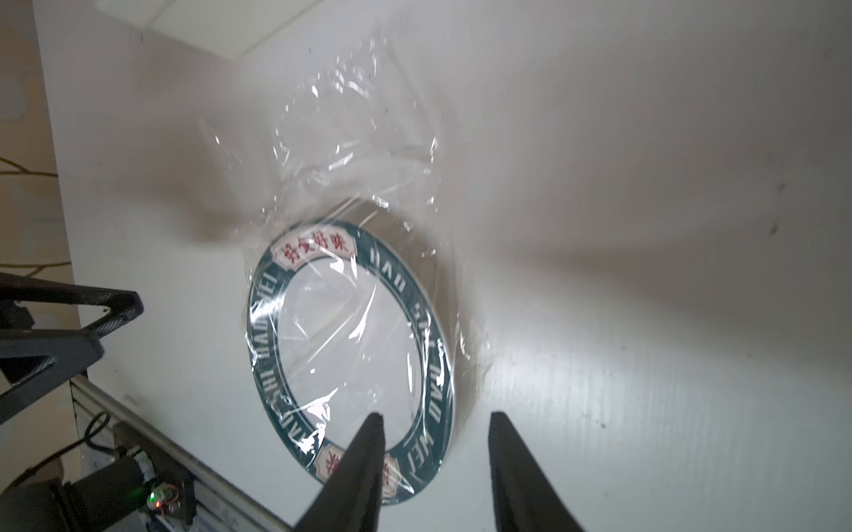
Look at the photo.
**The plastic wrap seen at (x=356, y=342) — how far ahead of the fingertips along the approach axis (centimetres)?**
The plastic wrap seen at (x=356, y=342) is 9.5 cm ahead.

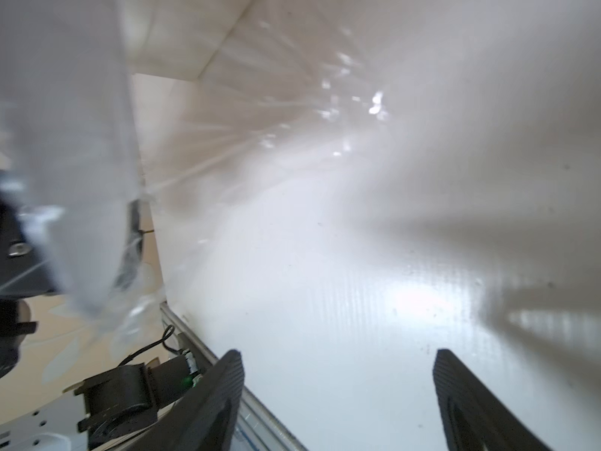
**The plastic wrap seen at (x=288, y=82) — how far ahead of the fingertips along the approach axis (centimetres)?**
The plastic wrap seen at (x=288, y=82) is 11.6 cm ahead.

